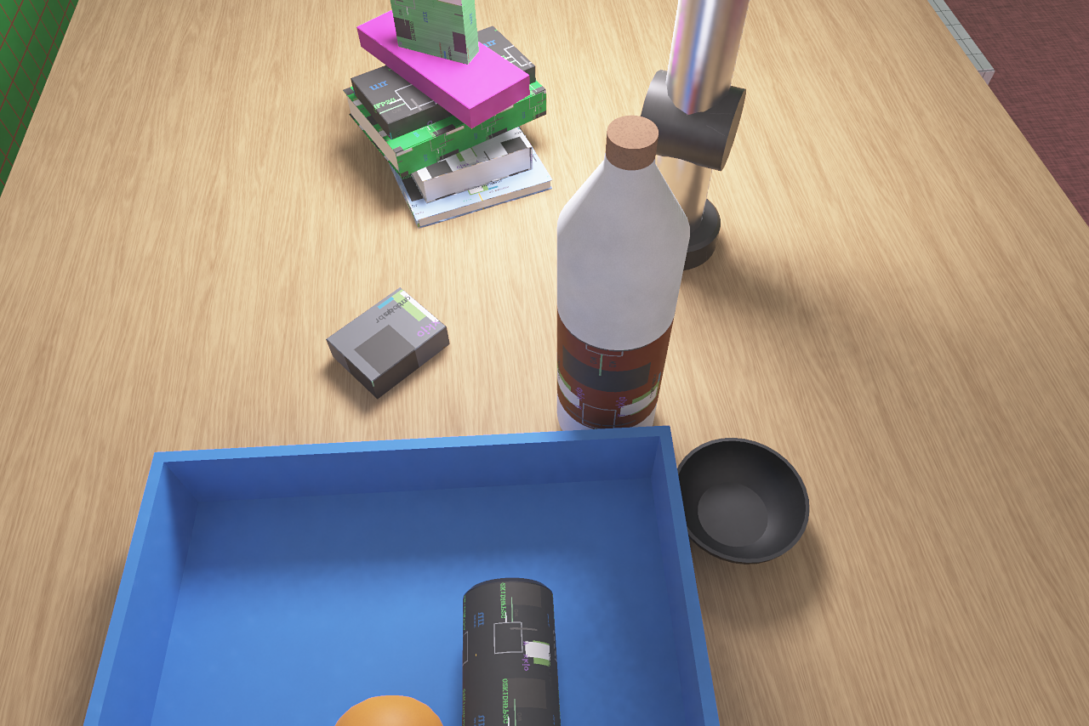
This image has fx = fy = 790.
How far from the camera would you say the bowl located at (742, 501) is? Round it. Tell me briefly. -> Estimated at 66 centimeters.
What's the straight distance from the bottle located at (618, 284) over to point (345, 128)? Round it. Tell me briefly. -> Somewhere around 57 centimeters.
Looking at this photo, is point (636, 73) or the box located at (447, 77) farther from where the picture was taken? Tell me briefly. -> Probably point (636, 73).
Compute the norm of the vector from the bowl located at (742, 501) to the box located at (447, 77). Round it. Tell me briefly. -> About 50 centimeters apart.
What's the camera depth reading for the bottle located at (618, 284)? Round it. Tell me briefly. -> About 50 centimeters.
Measure how far point (105, 580) and point (990, 317) are from each other. Round it. Tell me briefly. -> Around 83 centimeters, point to point.
Which of these two is further from the camera: point (558, 608), point (291, 368)? Tell me briefly. -> I'd go with point (291, 368).
